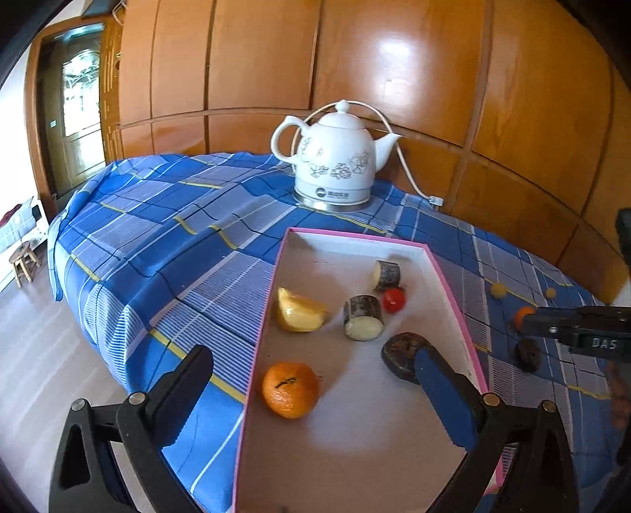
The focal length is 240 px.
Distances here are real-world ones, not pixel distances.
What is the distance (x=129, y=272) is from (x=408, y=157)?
58.2 cm

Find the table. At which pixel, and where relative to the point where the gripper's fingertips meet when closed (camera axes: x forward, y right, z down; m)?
[165, 237], offset (0.172, -0.215, -0.089)

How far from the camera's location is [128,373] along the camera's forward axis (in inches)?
6.39

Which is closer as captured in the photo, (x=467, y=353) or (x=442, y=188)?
(x=467, y=353)

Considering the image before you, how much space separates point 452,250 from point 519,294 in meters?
0.15

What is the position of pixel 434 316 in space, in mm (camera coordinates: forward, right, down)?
(246, 135, 46)

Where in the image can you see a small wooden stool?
[24, 263]

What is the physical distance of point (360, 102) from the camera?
450 millimetres

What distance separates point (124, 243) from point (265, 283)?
0.26 m

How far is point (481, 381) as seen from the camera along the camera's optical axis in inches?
6.23

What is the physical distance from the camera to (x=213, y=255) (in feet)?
0.95

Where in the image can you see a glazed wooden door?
(79, 102)

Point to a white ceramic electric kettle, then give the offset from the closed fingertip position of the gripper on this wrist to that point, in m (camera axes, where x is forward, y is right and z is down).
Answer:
(334,157), offset (0.231, 0.034, -0.226)

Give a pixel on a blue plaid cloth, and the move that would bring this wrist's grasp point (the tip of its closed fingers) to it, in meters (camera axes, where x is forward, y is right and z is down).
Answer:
[129, 221], offset (0.228, -0.352, -0.138)

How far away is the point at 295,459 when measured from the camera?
0.13 meters

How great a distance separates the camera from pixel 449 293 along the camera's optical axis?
239 millimetres

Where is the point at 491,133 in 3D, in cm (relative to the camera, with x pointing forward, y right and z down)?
(35.7, 38.9, -31.0)

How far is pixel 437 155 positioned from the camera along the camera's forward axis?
17.77 inches

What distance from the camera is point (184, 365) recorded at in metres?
0.08

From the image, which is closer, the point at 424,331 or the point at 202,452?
the point at 202,452

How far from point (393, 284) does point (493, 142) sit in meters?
0.45

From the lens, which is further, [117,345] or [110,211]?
[110,211]
